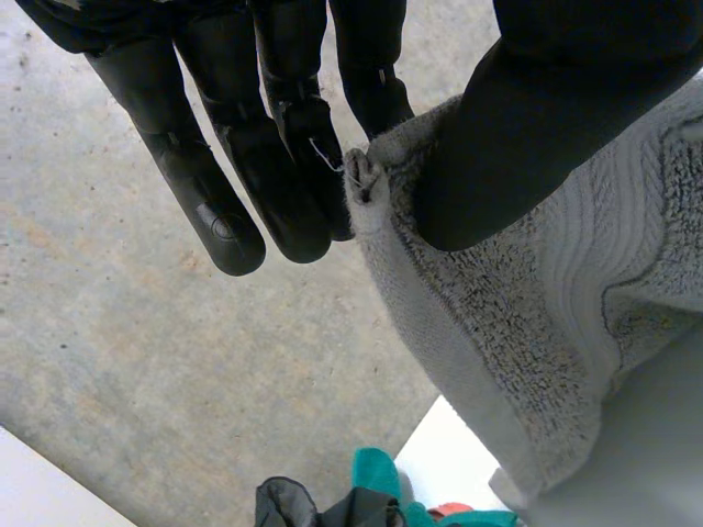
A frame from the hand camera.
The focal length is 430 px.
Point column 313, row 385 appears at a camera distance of sixty-two centimetres.
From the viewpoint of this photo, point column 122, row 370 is sixty centimetres away.
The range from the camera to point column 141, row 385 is sixty centimetres.
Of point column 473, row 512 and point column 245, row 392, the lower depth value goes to point column 473, row 512.
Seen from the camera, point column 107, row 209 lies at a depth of sixty-one centimetres.
